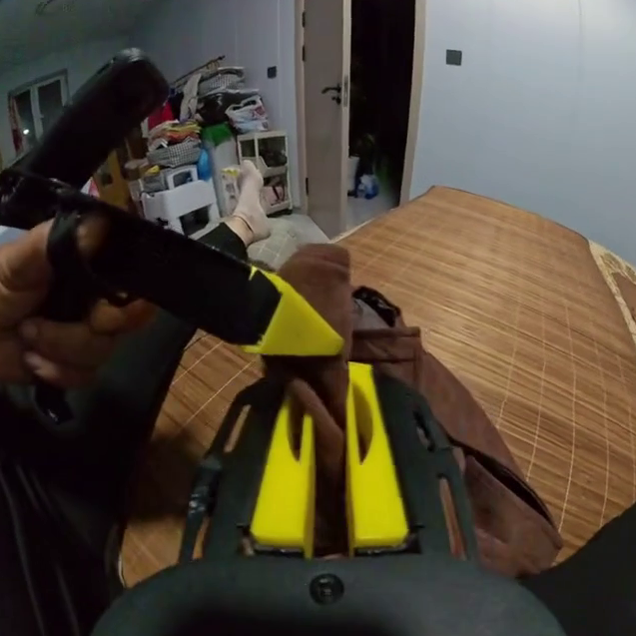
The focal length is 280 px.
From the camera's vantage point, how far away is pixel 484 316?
545mm

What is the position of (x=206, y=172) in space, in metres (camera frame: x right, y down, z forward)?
(-1.188, -1.599, 2.733)

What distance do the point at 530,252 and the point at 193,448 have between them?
1168 mm

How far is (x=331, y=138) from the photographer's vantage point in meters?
2.079

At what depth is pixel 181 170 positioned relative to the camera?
2574mm

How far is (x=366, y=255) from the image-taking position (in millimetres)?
753

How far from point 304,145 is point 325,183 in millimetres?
700

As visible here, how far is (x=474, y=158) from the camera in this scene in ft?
6.103

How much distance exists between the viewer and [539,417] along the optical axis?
0.340 metres

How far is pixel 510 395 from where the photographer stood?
0.379 m

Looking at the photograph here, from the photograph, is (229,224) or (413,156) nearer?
(229,224)

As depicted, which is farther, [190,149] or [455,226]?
[190,149]

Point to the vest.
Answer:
[501,514]

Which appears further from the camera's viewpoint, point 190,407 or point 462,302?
point 462,302

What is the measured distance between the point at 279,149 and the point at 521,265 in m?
2.894

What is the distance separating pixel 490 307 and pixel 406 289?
0.202 metres

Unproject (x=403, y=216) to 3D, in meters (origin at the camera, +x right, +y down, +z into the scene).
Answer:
(0.320, -0.401, 1.026)

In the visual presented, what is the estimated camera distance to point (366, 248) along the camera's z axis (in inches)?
31.02
